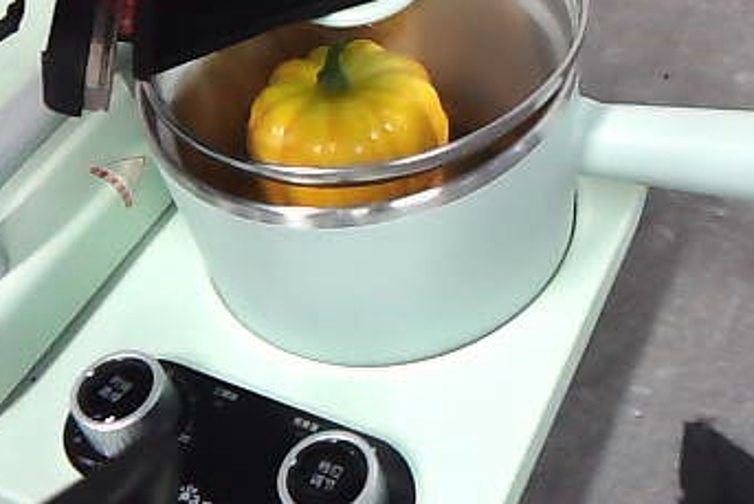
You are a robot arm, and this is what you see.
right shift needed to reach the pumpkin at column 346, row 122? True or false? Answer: false
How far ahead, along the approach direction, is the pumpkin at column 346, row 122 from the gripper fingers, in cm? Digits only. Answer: 26.2
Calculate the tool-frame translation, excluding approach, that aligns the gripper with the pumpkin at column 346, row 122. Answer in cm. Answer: 3.0 to the left and 2.9 down
